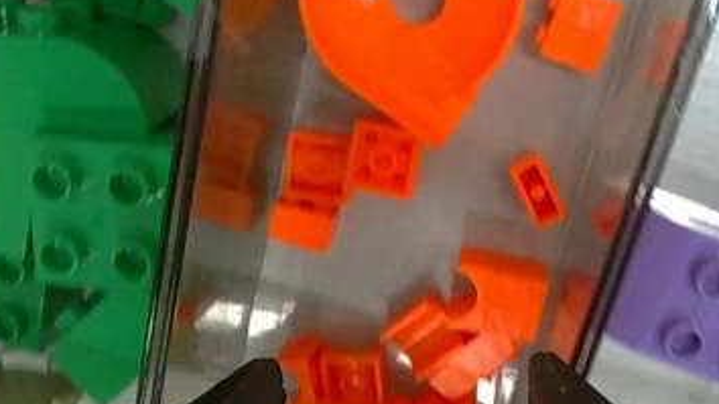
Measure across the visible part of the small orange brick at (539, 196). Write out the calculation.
True size ~ 1.7 cm
Edges: (523, 158), (552, 224)
Size in the image = sqrt((552 - 523)**2 + (224 - 158)**2) = 72 px
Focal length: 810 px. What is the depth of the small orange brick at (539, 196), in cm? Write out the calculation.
Distance from the camera = focal length * true size / size in the image = 810 * 1.7 / 72 = 19.1 cm
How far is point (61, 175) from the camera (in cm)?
16.2
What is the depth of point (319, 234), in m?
0.199
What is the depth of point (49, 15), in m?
0.165
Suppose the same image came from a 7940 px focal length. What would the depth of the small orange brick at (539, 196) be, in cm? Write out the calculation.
Distance from the camera = focal length * true size / size in the image = 7940 * 1.7 / 72 = 187.5 cm
